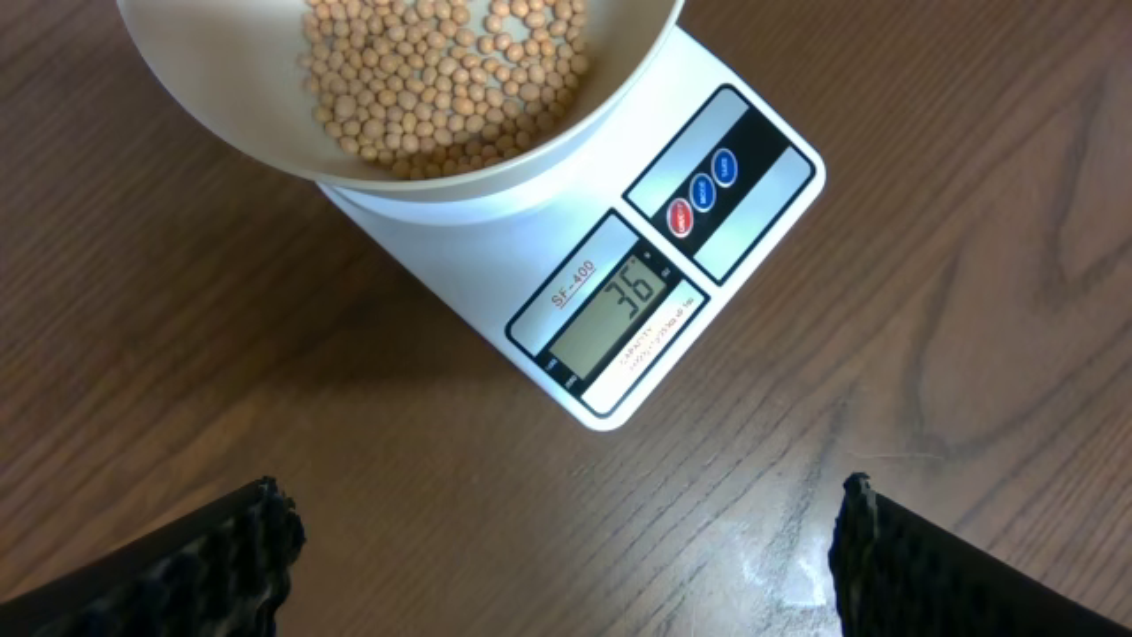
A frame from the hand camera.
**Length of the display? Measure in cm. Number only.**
5.2

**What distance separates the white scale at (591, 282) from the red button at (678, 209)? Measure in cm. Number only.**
4.8

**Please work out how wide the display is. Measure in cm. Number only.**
1.9

